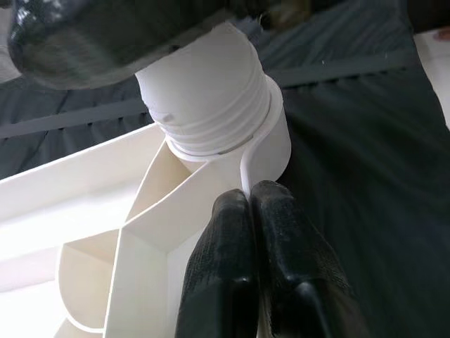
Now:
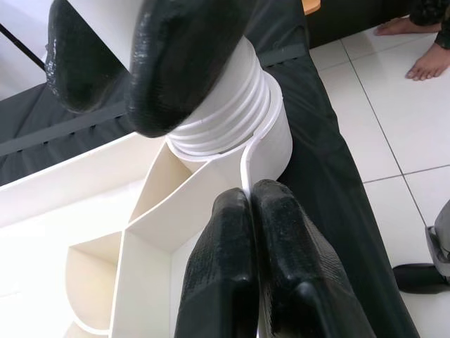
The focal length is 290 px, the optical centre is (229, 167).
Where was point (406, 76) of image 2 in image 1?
out of view
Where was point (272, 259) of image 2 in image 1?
on the gripper
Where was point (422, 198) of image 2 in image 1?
out of view
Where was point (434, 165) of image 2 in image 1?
out of view
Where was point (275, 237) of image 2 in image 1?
on the gripper
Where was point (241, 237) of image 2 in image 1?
on the gripper
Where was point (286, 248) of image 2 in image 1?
on the gripper
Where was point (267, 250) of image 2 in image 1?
on the gripper
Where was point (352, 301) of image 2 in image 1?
on the gripper
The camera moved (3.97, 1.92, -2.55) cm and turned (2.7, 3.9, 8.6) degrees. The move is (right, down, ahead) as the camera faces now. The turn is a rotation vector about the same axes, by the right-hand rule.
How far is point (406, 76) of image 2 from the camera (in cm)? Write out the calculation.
Match in image 1: out of view, so can't triangulate
Depth ≈ 99.3 cm
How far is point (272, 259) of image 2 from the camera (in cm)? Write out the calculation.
Match in image 1: it moves with the camera, so can't triangulate
Depth ≈ 6.1 cm
